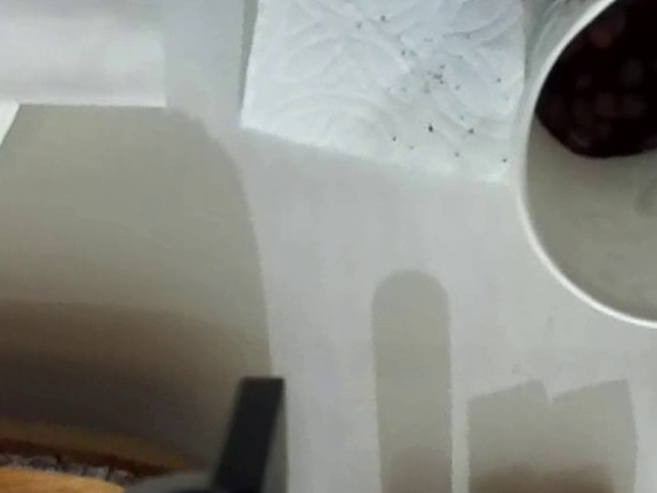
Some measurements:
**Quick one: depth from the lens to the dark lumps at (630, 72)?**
~31.3 cm

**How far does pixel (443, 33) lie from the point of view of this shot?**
~33.0 cm

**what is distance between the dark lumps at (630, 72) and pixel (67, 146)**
~19.2 cm

